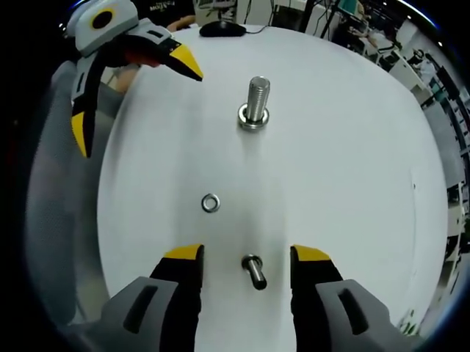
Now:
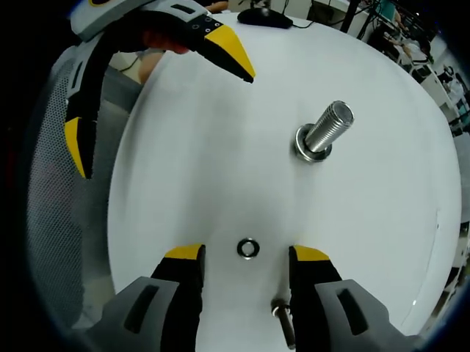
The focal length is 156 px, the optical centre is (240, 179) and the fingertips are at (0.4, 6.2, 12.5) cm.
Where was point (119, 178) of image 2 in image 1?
[107, 177]
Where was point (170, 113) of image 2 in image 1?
[147, 112]
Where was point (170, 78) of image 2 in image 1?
[147, 85]
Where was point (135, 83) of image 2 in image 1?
[117, 93]
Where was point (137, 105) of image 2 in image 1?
[121, 110]
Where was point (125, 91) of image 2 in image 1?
[110, 100]
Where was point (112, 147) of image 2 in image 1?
[99, 152]
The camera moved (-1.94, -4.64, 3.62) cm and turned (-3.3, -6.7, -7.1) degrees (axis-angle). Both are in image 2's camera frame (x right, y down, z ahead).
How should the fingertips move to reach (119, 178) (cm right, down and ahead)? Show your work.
Same point in image 1: (107, 177)
Lens distortion: too large to triangulate
Depth ≈ 14.2 cm
Right of the camera ≈ -14.1 cm
Down from the camera ≈ -0.1 cm
From the fingertips = (right, down, depth) − fingertips = (-14.1, -0.1, 14.2) − (0.4, 6.2, 12.5) = (-14.5, -6.3, 1.7) cm
Between the fingers? no
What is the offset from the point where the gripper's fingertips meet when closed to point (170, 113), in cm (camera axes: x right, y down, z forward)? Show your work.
Same point in image 1: (147, 112)
Lens distortion: too large to triangulate
Depth ≈ 15.2 cm
Right of the camera ≈ -7.9 cm
Down from the camera ≈ -7.5 cm
From the fingertips = (right, down, depth) − fingertips = (-7.9, -7.5, 15.2) − (0.4, 6.2, 12.5) = (-8.3, -13.7, 2.7) cm
Between the fingers? no
